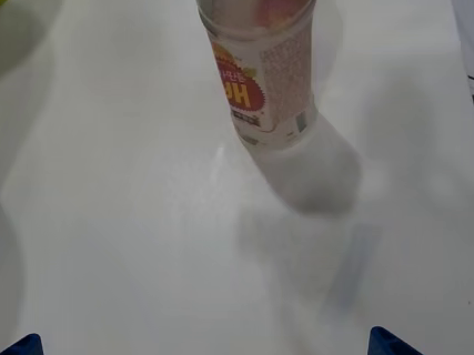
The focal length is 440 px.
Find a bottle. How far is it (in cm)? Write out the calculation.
Pixel: (256, 29)
Edge pixels: (198, 6), (314, 6)
Apparent size = 314 - 198 = 116 px
Physical size ~ 6.3 cm
Distance from the camera = focal length * physical size / apparent size = 440 * 6.3 / 116 = 23.9 cm
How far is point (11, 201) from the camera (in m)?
0.406
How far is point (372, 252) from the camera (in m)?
0.327
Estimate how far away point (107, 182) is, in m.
0.390
